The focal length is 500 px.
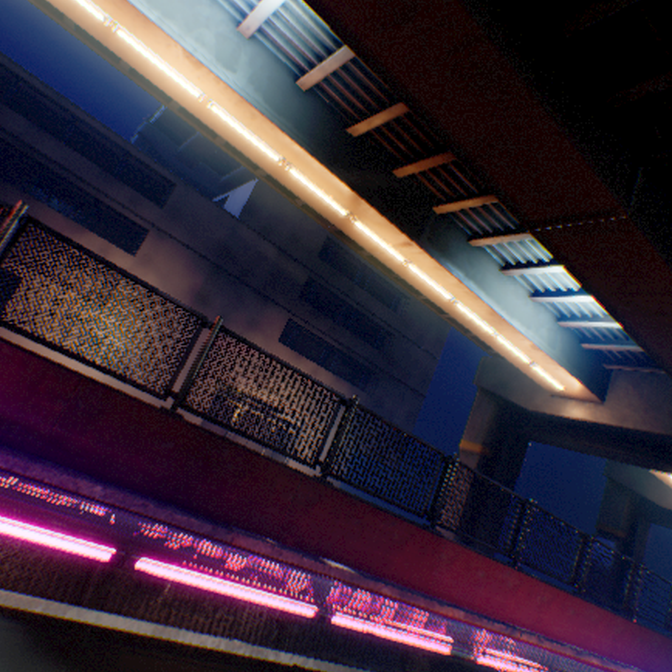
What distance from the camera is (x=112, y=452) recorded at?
5121 millimetres

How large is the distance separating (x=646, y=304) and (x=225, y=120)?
437 inches

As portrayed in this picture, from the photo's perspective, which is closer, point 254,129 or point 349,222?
point 254,129

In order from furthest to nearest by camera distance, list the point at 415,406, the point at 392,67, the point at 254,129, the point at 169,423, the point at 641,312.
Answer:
the point at 415,406 → the point at 641,312 → the point at 254,129 → the point at 392,67 → the point at 169,423

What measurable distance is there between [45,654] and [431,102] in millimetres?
9427

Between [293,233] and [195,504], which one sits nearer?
[195,504]

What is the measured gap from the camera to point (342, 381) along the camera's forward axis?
32.9 meters

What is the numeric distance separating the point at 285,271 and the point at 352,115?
1799 cm

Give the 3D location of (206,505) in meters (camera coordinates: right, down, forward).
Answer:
(-1.52, 1.93, 5.78)

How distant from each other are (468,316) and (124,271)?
1380 cm

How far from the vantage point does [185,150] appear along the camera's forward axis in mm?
47067

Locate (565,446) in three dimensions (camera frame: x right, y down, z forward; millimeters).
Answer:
(10005, 4739, 23107)

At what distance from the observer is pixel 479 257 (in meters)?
15.7

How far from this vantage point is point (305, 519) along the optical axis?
6.61 m

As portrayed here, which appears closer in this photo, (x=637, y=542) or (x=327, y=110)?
(x=327, y=110)

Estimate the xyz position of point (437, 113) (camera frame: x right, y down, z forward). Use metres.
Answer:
(1.85, -4.14, 9.05)

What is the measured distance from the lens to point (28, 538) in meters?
3.85

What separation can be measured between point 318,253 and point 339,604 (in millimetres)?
26914

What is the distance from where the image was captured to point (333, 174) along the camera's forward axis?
40.4 ft

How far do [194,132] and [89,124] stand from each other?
967 inches

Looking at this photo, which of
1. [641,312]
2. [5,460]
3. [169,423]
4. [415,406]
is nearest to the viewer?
[5,460]

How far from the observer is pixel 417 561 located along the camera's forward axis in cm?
785

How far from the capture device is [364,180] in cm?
1290
